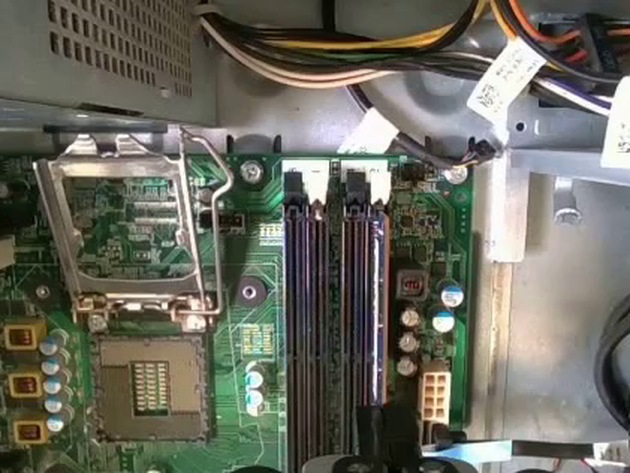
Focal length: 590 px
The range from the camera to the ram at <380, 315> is 0.204m.
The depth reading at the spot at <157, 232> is 0.213m.
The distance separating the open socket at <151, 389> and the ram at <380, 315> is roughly 0.091m.
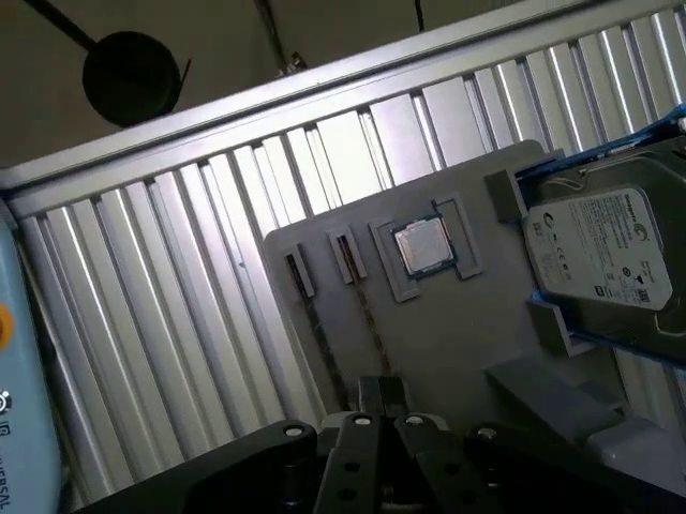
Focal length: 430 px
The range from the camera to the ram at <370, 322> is 0.297m.
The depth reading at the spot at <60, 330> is 0.300m.
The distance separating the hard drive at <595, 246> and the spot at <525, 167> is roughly 0.068m.
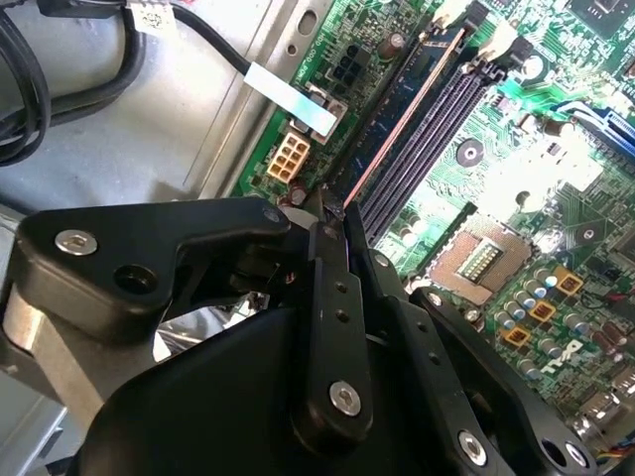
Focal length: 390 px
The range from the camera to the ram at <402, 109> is 0.141m.
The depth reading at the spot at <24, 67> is 0.135m.
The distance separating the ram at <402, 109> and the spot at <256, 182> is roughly 0.067m.
